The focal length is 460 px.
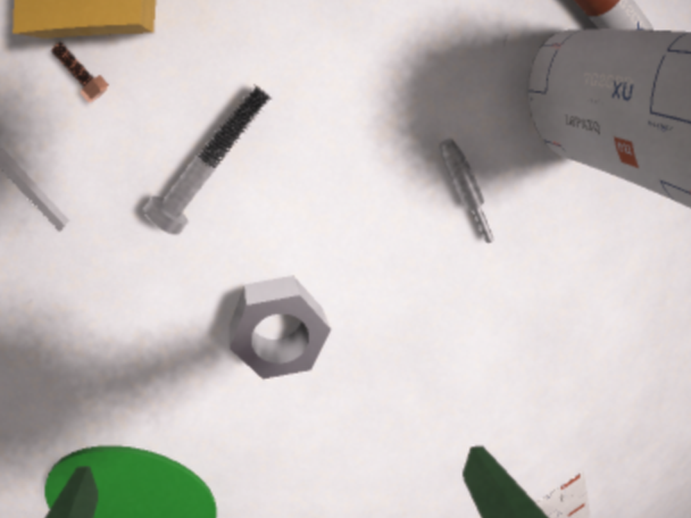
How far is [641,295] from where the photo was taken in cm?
22.3

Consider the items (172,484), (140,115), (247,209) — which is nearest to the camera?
(140,115)

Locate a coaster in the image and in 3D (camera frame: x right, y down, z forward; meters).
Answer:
(140, 501), at (-0.100, 0.122, 0.194)

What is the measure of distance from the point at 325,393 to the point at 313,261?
6.3 centimetres

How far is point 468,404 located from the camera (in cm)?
21.9

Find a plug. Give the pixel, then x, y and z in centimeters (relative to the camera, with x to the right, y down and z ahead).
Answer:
(465, 184), at (4.4, -2.7, 16.5)

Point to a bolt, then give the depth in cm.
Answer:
(202, 167), 13.8 cm

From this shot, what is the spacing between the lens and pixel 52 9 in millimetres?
97

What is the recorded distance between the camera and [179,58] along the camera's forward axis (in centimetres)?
13.4

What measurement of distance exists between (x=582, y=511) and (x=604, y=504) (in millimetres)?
27

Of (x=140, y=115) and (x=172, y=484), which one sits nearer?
(x=140, y=115)

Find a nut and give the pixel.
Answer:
(283, 349)

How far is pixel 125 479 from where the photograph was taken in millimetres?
187

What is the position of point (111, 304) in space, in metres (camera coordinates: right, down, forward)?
(-0.088, 0.016, 0.158)

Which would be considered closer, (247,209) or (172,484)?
(247,209)

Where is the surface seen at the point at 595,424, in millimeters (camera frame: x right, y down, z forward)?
(165, 99, 257)

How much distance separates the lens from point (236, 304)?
0.560ft

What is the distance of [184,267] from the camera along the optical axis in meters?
0.160

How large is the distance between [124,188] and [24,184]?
0.118 feet

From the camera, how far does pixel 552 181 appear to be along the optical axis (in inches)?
7.21

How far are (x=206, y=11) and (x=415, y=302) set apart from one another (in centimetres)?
13.4
